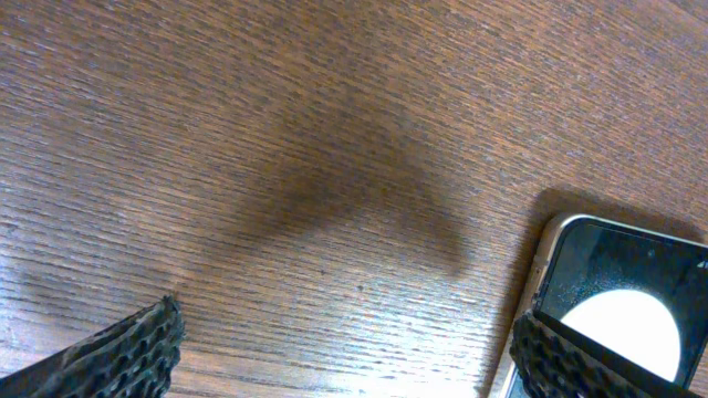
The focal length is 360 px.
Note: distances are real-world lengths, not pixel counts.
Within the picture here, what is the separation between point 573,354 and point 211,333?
0.091 metres

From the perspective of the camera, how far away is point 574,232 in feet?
0.368

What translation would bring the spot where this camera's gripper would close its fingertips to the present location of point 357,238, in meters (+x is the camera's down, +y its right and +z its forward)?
(-0.022, 0.002, 0.010)

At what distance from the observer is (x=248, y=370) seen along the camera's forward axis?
10.5 cm

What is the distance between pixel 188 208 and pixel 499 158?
0.091 metres

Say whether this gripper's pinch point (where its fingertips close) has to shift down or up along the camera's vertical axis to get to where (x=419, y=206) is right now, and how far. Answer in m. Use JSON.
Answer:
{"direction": "up", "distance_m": 0.032}

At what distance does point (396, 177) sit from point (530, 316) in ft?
0.168

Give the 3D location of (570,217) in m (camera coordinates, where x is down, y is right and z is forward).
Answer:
(0.006, 0.068, 0.112)

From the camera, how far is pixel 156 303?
0.098 metres

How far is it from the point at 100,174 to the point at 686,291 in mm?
191

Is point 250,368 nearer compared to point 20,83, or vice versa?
point 20,83

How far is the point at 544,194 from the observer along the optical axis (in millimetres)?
114

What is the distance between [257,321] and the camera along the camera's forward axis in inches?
4.08

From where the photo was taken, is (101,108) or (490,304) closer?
(101,108)

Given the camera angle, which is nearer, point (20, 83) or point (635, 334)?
point (20, 83)

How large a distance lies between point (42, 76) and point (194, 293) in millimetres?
65

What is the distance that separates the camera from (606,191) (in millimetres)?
118

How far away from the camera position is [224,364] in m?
0.104

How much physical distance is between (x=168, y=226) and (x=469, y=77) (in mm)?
94

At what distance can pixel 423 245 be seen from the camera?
109 mm

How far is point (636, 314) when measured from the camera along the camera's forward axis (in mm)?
125

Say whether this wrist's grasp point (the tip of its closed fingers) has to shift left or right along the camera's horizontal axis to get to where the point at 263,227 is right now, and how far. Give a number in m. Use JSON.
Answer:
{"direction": "left", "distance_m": 0.024}

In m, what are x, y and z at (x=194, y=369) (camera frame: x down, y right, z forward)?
(0.049, -0.046, 0.103)

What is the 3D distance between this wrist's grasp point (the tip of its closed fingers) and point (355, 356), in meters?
0.021

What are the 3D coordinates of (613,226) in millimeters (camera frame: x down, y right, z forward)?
(8, 83, 114)

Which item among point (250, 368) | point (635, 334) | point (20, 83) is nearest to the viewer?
point (20, 83)

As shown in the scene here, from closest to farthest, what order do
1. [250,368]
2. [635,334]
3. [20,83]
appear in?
[20,83]
[250,368]
[635,334]
